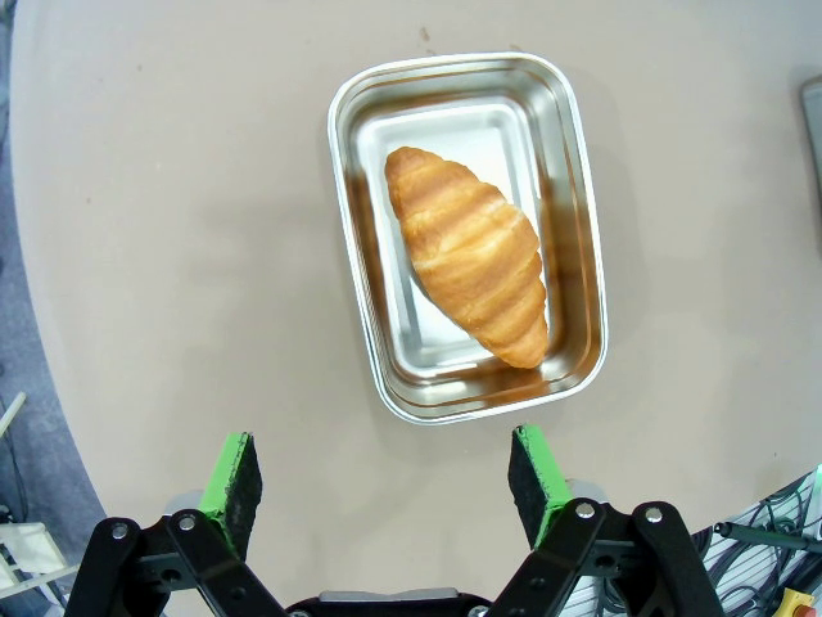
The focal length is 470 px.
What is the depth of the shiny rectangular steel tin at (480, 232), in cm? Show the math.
Physical size: about 14.0 cm
Opposite edges: (349, 254), (595, 214)
Size in pixels = sqrt((595 - 349)^2 + (254 - 214)^2) = 249 px
Distance = focal length * physical size / size in pixels = 470 * 14.0 / 249 = 26.4 cm
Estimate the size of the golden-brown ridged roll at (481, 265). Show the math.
Physical size: about 14.4 cm
Opposite edges: (424, 150), (532, 366)
Size in pixels = sqrt((532 - 424)^2 + (366 - 150)^2) = 241 px
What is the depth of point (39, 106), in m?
0.246
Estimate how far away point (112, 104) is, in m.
0.252
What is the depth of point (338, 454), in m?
0.307
